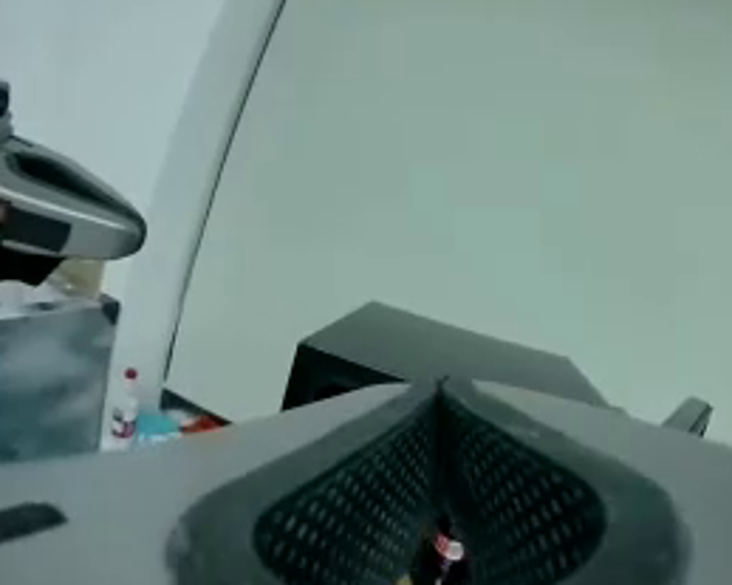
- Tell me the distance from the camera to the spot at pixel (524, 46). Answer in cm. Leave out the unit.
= 92.3
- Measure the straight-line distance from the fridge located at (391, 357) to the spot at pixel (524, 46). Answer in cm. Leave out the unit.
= 89.7
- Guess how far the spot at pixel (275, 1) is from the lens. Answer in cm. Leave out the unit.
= 103.7
